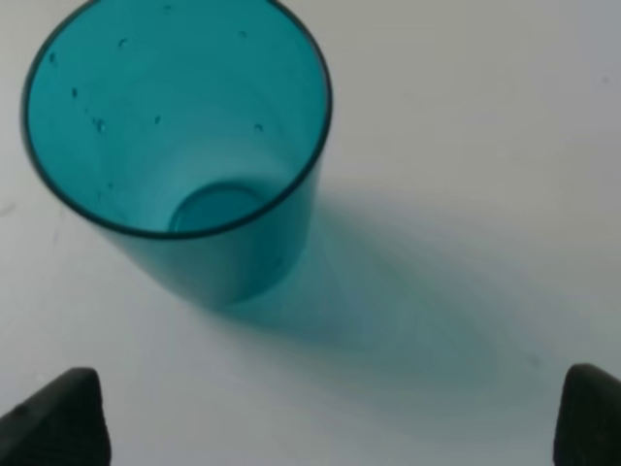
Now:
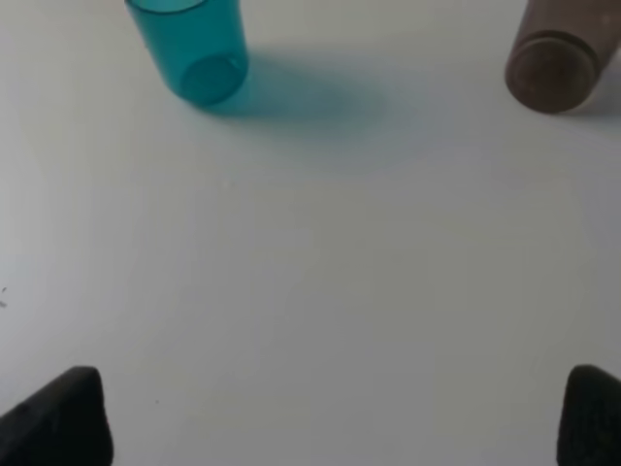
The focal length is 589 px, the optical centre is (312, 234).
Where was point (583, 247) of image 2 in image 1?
out of view
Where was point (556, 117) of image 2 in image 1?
out of view
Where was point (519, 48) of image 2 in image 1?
out of view
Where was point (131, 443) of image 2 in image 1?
out of view
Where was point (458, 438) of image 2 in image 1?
out of view
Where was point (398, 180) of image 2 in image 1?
out of view
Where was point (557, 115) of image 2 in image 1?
out of view
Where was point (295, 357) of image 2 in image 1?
out of view
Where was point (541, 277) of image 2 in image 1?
out of view
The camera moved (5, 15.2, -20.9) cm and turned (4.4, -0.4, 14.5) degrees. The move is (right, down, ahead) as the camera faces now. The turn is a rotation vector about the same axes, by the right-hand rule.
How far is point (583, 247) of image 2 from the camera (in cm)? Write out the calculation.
Match in image 1: out of view, so can't triangulate
Depth by eye ~ 38.3 cm
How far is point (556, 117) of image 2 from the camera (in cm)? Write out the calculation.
Match in image 1: out of view, so can't triangulate
Depth by eye ~ 41.9 cm
